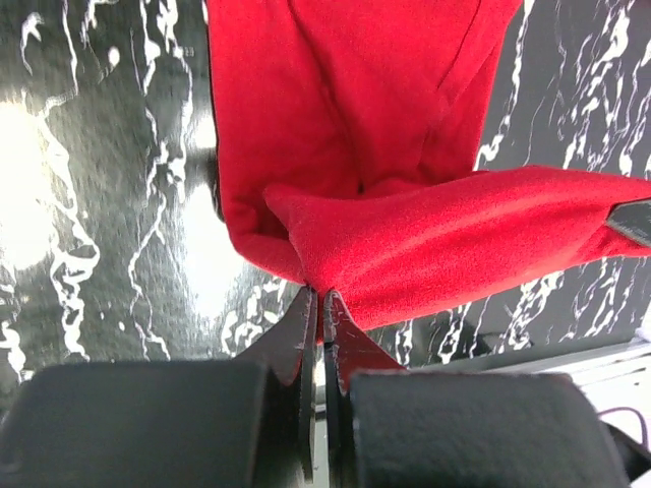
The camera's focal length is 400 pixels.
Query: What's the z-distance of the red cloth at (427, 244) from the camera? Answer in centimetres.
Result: approx. 16.9 cm
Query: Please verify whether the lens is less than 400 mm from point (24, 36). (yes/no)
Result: yes
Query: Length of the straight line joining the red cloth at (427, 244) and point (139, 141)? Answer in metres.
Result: approx. 0.189 m
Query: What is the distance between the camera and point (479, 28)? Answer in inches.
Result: approx. 11.5 in
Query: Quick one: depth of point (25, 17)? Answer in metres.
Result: approx. 0.206 m
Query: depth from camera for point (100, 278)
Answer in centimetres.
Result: approx. 26.4 cm
